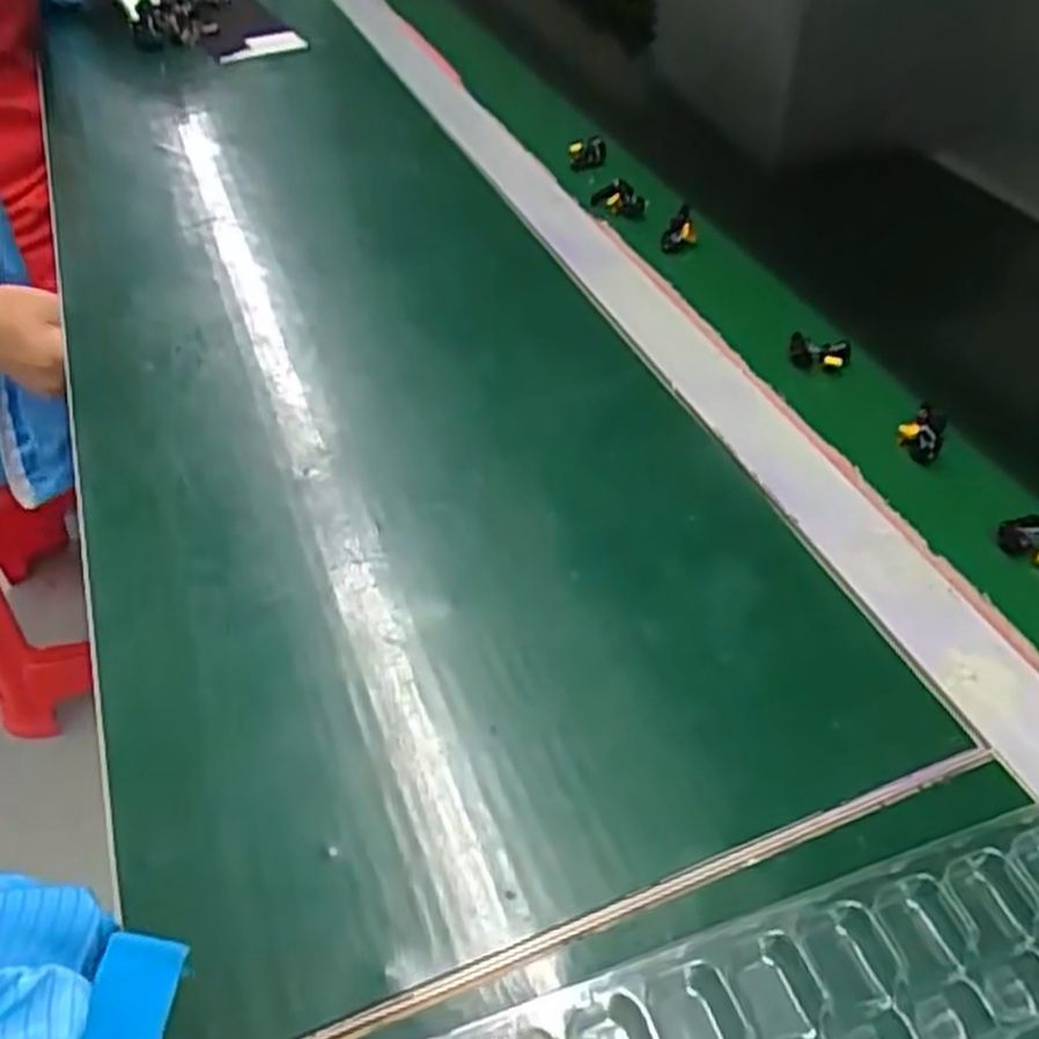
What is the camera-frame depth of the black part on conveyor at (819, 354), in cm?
51.1
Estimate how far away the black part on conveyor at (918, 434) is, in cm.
46.3
